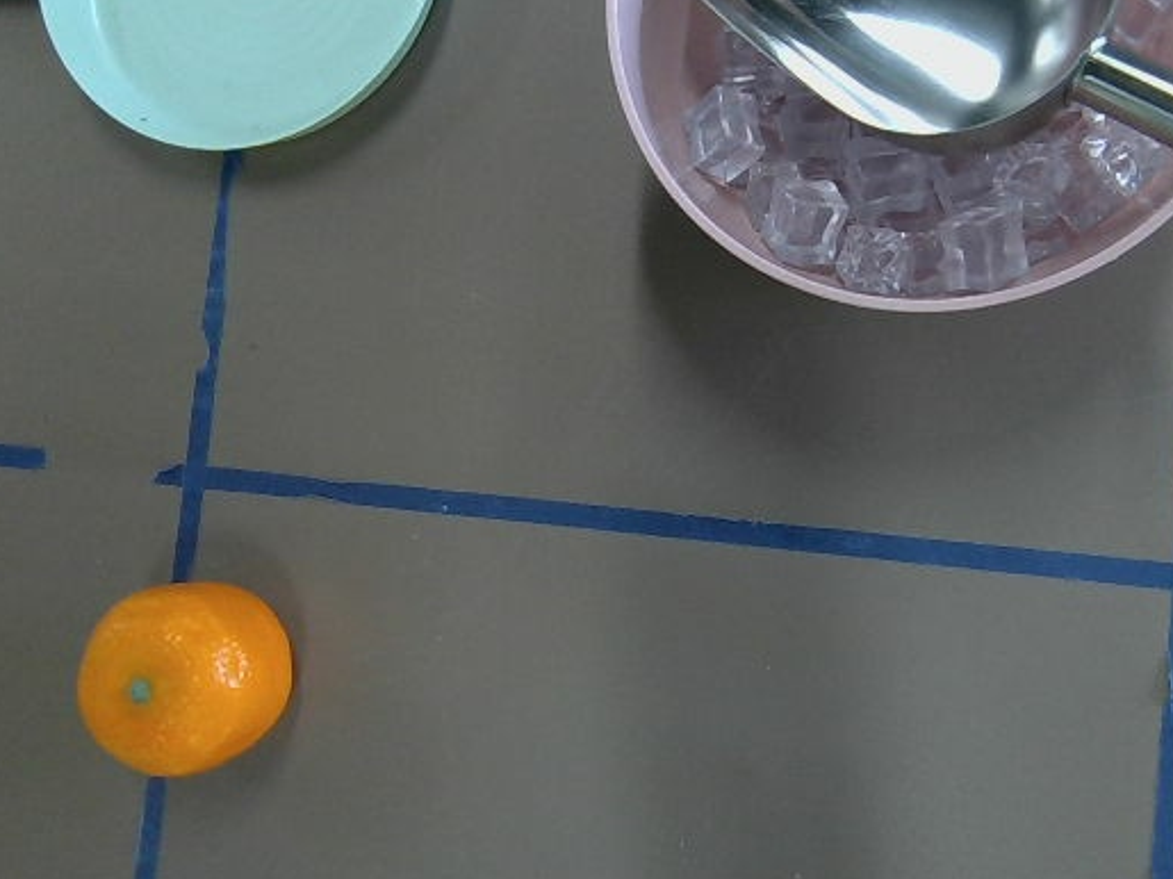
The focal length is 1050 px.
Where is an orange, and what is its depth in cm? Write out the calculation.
Location: (185, 661)
Opposite edges: (184, 584), (184, 775)
Span in the image = 775 - 584 = 191 px
Real span ≈ 7.1 cm
Distance = focal length · real span / span in the image = 1050 · 7.1 / 191 = 39.0 cm
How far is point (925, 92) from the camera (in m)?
0.330
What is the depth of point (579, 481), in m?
0.423
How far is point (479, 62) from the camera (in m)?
0.440
